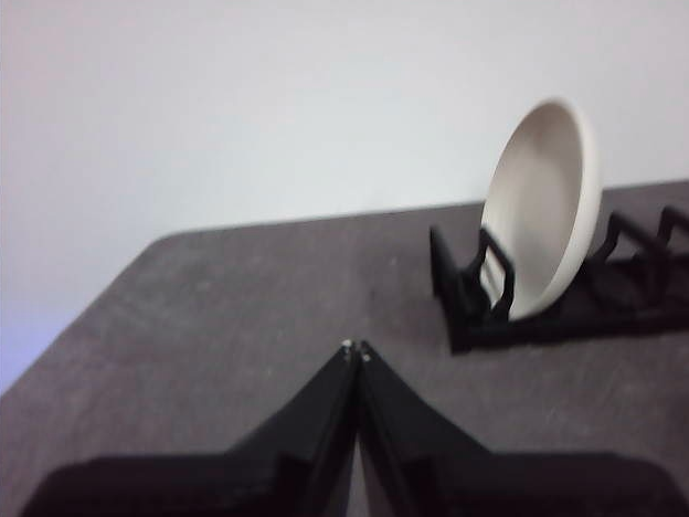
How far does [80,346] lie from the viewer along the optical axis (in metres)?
0.531

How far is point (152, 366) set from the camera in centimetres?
48.2

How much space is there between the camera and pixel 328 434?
8.6 centimetres

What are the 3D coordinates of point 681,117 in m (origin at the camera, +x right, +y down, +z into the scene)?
(0.508, -0.212, 0.746)

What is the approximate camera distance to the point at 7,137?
763 mm

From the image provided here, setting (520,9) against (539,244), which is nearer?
(539,244)

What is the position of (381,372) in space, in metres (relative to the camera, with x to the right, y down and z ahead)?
(0.008, 0.025, 0.110)

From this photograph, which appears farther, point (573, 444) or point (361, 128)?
point (361, 128)

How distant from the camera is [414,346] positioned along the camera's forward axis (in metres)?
0.459

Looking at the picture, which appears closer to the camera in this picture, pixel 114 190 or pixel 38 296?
pixel 114 190

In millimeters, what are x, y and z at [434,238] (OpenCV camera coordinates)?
(89, -20, 496)

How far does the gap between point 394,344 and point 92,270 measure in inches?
23.87

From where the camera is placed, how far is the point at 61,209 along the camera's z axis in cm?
80.8

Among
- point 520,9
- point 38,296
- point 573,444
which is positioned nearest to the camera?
point 573,444

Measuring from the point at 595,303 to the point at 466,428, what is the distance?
20.5 cm

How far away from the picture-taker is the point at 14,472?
377 millimetres

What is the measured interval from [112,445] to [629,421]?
37.9 centimetres

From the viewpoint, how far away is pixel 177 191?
2.624 feet

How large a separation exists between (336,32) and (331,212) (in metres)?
0.266

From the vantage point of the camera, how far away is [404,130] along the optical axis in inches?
29.97

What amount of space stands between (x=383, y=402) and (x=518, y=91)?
0.739 m

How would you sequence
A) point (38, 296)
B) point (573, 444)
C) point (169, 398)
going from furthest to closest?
1. point (38, 296)
2. point (169, 398)
3. point (573, 444)

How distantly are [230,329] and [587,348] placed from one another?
341mm
